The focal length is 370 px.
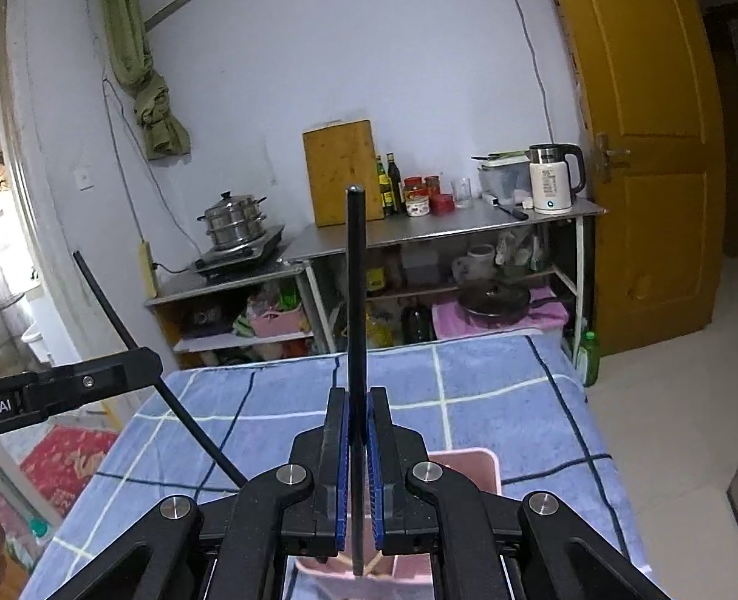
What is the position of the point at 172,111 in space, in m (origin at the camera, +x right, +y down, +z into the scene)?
(-0.962, -0.945, 1.499)

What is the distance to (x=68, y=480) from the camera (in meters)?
1.27

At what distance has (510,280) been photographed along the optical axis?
1509mm

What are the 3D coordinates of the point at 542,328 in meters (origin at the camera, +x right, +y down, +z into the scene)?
(0.659, 0.104, 1.310)

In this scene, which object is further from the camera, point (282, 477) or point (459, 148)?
point (459, 148)

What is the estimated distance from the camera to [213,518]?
0.07 m

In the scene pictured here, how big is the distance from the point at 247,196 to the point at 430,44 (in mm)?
1031

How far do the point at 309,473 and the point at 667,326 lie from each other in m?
1.97

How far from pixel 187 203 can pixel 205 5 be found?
105.4 cm

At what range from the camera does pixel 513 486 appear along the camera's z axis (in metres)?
0.35

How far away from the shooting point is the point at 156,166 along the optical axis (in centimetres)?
151.8

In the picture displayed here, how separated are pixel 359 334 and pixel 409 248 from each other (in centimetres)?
151.6

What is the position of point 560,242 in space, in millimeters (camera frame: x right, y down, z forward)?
(833, -251, 1465)

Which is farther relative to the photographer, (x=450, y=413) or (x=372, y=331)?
(x=372, y=331)

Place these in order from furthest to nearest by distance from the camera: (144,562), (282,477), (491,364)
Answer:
(491,364) → (282,477) → (144,562)

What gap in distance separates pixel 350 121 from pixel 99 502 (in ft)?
5.24

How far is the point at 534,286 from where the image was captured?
1.50 m

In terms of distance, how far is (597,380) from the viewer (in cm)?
134.1

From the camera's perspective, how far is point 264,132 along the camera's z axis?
1551mm

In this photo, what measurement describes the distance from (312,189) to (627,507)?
1.60 metres

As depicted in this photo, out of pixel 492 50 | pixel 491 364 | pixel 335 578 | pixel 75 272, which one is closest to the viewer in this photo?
pixel 335 578

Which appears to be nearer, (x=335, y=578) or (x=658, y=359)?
(x=335, y=578)

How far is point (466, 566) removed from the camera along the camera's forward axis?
0.05 metres
